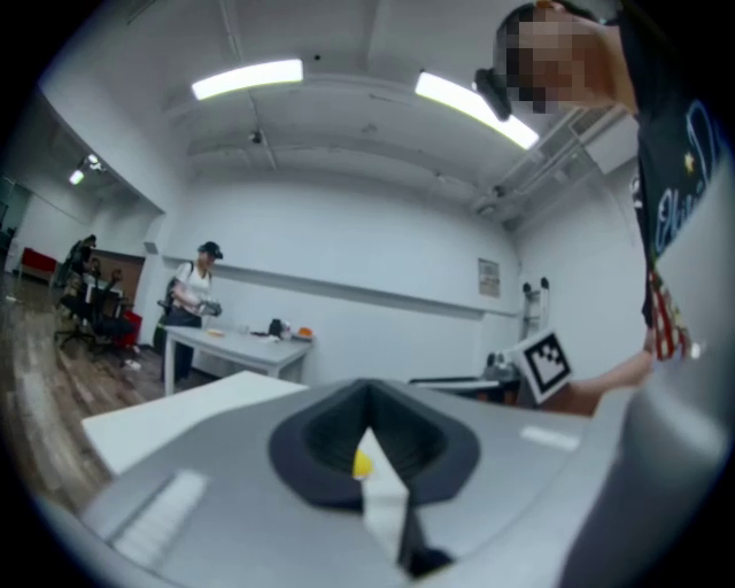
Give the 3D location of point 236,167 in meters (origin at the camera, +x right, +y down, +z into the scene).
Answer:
(-2.205, -2.086, 2.065)

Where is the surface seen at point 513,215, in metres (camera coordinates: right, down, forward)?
(2.459, -1.320, 2.294)

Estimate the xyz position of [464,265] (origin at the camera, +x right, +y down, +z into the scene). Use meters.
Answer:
(1.344, -0.380, 2.250)

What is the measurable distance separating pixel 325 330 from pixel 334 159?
7.501ft

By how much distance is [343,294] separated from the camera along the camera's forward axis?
6.731 ft

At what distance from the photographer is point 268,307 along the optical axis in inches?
75.28

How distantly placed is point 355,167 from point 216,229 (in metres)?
2.157

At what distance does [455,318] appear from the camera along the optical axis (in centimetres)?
218.8

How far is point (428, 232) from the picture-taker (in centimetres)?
226.0

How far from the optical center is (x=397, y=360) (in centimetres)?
200.6

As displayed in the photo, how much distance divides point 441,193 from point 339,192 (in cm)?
154.2

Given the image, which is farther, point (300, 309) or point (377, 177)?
point (377, 177)

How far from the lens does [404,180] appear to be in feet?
7.374

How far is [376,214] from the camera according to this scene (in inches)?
86.74

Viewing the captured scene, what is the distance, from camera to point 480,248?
2.346m

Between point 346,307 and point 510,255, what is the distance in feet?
9.234

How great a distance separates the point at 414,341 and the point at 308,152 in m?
2.900

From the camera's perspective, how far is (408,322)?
209.8 cm

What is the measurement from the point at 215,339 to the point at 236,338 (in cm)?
27.6
